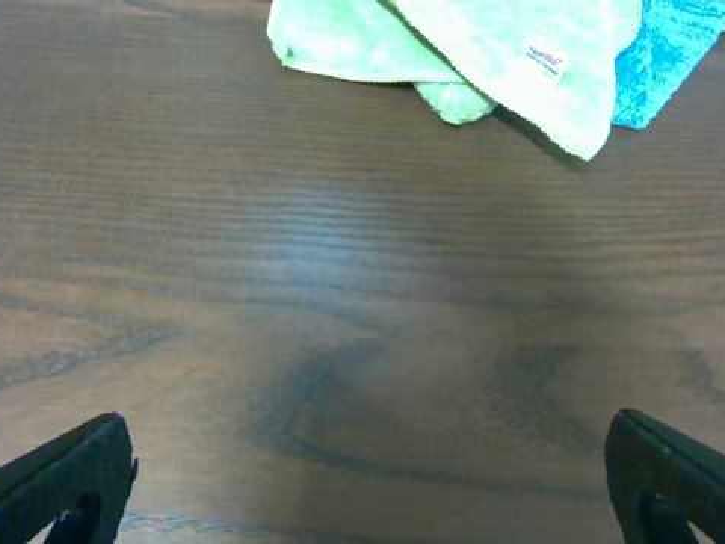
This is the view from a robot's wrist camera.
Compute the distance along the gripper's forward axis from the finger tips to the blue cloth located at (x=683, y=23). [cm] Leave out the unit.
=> 22.5
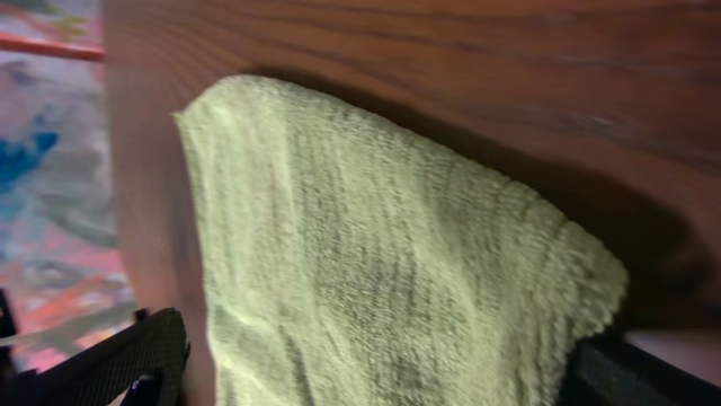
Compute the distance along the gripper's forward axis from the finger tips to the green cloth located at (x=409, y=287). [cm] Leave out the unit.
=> 3.3
